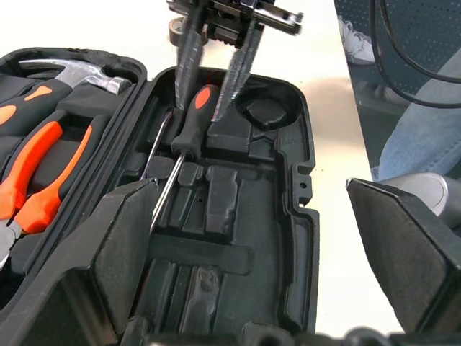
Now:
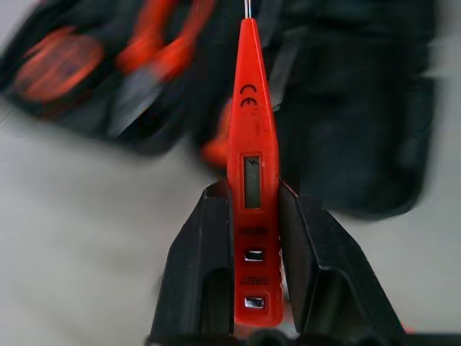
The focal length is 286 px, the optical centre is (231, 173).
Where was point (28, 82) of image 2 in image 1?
out of view
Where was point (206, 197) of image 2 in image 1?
on the gripper
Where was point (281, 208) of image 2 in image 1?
on the gripper
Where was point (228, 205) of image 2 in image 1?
on the gripper
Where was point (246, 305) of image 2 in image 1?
out of view
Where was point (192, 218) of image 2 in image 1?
on the gripper
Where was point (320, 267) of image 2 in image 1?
on the gripper
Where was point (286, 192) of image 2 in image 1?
on the gripper
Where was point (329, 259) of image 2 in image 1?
on the gripper
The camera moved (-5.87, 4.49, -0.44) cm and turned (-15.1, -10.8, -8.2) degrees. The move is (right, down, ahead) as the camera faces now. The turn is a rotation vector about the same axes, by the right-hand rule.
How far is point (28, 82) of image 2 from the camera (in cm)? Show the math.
Match in image 1: out of view, so can't triangulate
Estimated depth ≈ 18.7 cm
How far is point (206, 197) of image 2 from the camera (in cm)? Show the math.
Match in image 1: it moves with the camera, so can't triangulate
Estimated depth ≈ 8.4 cm
